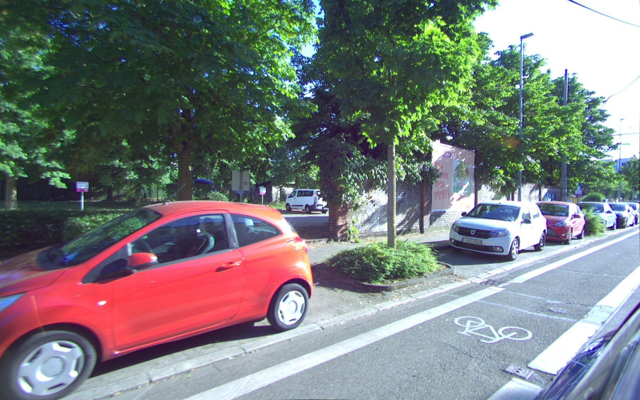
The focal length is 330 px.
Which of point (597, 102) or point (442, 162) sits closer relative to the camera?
point (442, 162)

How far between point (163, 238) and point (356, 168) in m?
6.61

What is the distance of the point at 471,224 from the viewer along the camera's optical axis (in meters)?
9.23

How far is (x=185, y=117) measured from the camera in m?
8.46

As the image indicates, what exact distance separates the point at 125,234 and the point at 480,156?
17.9 metres

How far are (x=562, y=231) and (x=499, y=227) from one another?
17.2 feet

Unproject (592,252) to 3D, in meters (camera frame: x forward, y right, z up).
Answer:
(9.99, 8.36, -1.62)

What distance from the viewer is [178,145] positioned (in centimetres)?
821

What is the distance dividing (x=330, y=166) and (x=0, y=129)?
17.7 metres

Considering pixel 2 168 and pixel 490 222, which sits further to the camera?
pixel 2 168

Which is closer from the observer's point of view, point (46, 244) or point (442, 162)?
point (46, 244)

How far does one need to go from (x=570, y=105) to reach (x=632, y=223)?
8.82 metres

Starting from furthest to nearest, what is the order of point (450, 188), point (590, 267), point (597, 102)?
1. point (597, 102)
2. point (450, 188)
3. point (590, 267)

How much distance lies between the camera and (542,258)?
359 inches

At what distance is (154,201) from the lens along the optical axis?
3.91m

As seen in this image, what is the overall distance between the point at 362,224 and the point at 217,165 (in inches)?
695

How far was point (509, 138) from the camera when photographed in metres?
15.3

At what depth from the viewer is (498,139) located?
50.7ft

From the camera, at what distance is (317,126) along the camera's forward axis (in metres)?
14.1

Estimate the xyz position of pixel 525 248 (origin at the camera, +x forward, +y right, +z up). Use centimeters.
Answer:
(1042, 661, -160)

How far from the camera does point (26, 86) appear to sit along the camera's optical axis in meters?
5.33

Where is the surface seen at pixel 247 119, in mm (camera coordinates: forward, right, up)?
(8129, -1685, 1822)

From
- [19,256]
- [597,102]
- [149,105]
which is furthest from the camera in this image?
[597,102]
